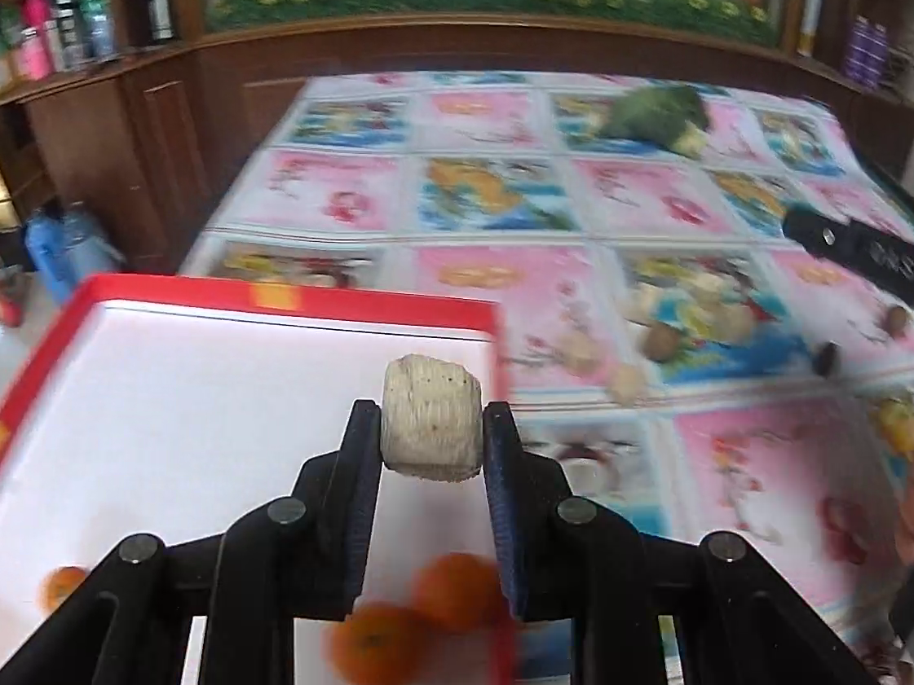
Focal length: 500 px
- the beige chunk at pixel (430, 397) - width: 2.2 cm
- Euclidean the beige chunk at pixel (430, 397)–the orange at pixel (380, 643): 9.4 cm
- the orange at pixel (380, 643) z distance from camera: 13.2 cm
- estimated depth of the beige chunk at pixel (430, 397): 11.2 cm
